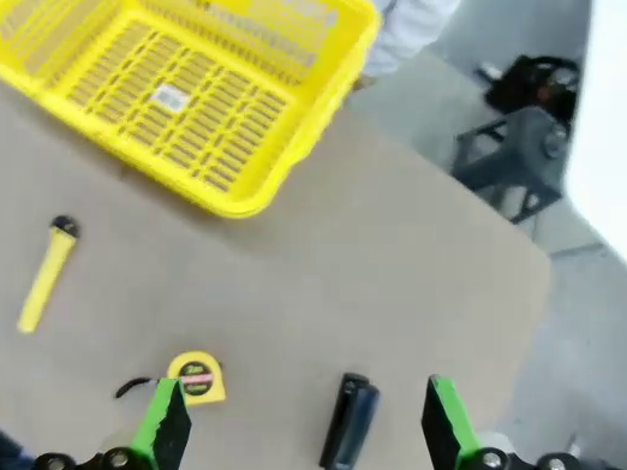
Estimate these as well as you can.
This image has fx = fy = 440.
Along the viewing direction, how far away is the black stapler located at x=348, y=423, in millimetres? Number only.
447
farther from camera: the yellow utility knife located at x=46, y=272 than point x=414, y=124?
No.
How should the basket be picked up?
Grip it by the rim.
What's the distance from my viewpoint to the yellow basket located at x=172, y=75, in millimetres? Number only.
514
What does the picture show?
A gripper with green-lined fingers is over a table holding a plastic basket and a few small tools and office items.
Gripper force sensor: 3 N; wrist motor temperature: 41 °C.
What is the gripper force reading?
The gripper force sensor reads 3 N.
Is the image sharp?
No, the image is somewhat blurry, especially in the background.
